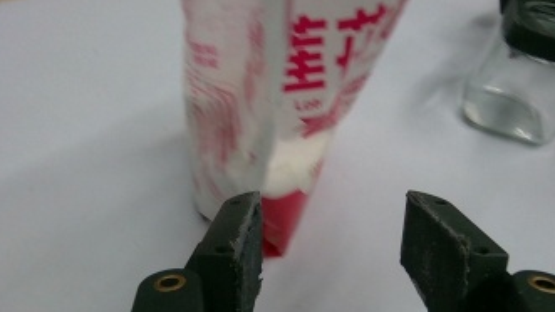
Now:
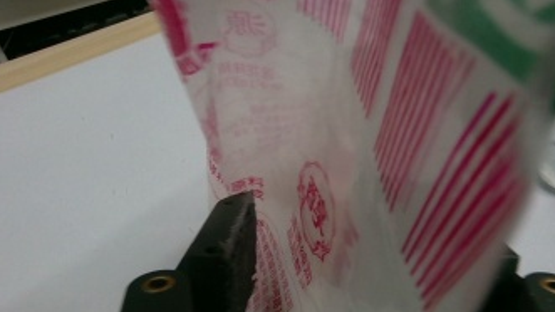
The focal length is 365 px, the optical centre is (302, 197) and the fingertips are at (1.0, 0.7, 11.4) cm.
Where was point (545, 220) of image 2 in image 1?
[464, 147]
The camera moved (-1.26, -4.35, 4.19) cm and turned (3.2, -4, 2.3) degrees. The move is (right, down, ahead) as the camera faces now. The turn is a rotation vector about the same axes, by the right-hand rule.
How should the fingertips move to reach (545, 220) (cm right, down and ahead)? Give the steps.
Same point in image 1: (464, 147)
Lens distortion: small
With the camera's turn undone = (464, 147) rotated by (-3.2, 4, -2.3) degrees = (492, 159)
Shift in y = 159 - 220 = -61 px
Pixels from centre = 159 - 197 = -38 px
Depth = (focal length × move down - pixels from centre × move ahead) / shift = (365 × (-4.35) - (-38) × 4.19) / (-61) = (-1587.75 - (-159.22)) / (-61) = -1428.53 / (-61) = 23.4 cm
Right of the camera ≈ 15.8 cm
Down from the camera ≈ 1.5 cm
From the fingertips = (right, down, depth) - fingertips = (15.8, 1.5, 23.4) - (1.0, 0.7, 11.4) = (14.8, 0.8, 12.0) cm
Between the fingers? no
